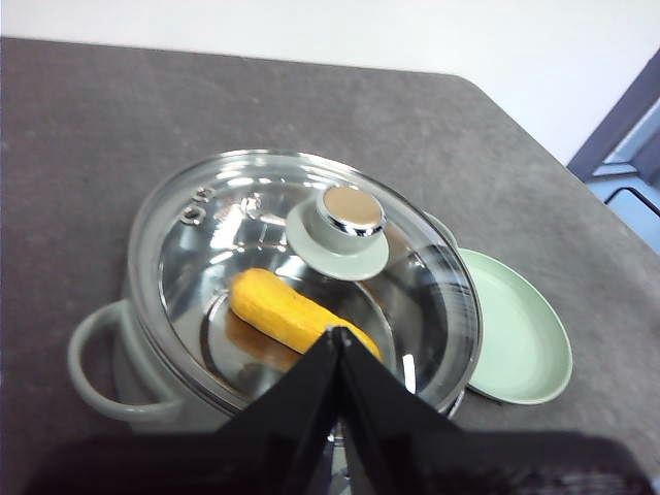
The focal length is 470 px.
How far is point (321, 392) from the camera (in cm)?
9.5
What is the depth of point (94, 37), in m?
0.670
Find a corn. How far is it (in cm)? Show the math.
Position in the image: (262, 299)
Opposite edges: (289, 347), (316, 304)
Apparent size = √((316 - 289)² + (347 - 304)²) = 51 px
Physical size ≈ 3.9 cm
Depth = focal length × physical size / apparent size = 470 × 3.9 / 51 = 35.9 cm
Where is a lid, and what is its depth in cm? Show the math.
Position in the image: (296, 216)
Opposite edges: (129, 283), (468, 278)
Apparent size = √((468 - 129)² + (283 - 278)²) = 339 px
Physical size ≈ 23.6 cm
Depth = focal length × physical size / apparent size = 470 × 23.6 / 339 = 32.7 cm
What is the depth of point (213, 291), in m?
0.388
